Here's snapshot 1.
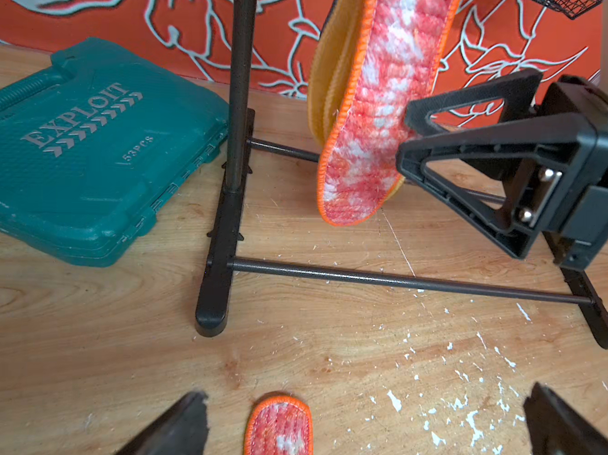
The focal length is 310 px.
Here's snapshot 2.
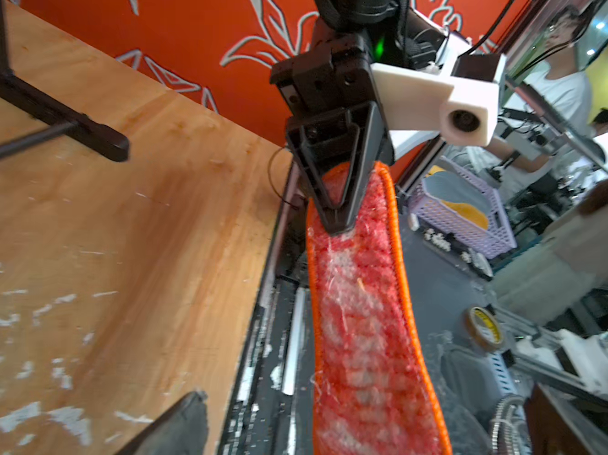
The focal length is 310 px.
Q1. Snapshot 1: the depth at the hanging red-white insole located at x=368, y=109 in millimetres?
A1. around 191 millimeters

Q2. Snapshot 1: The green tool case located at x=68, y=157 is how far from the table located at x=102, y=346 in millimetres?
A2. around 166 millimeters

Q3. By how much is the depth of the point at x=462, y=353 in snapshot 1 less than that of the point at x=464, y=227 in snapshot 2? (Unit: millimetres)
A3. 393 millimeters

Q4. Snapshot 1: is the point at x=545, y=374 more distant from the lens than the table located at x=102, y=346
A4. yes

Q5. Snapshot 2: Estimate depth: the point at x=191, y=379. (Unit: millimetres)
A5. around 326 millimeters

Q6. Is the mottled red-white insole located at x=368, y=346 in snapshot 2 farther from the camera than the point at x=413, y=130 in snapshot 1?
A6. no

